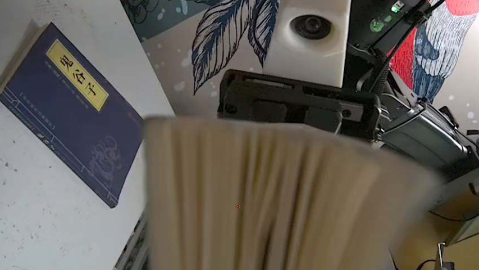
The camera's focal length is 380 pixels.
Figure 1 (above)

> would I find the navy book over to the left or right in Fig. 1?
Left
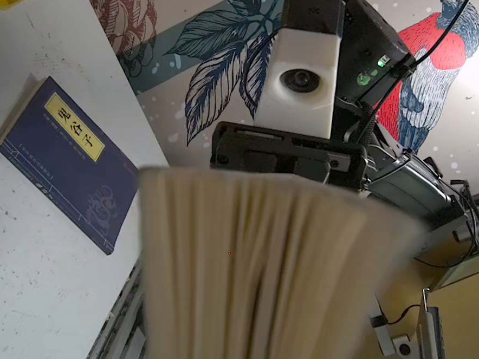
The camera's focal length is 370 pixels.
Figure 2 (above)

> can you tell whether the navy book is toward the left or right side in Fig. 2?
Left
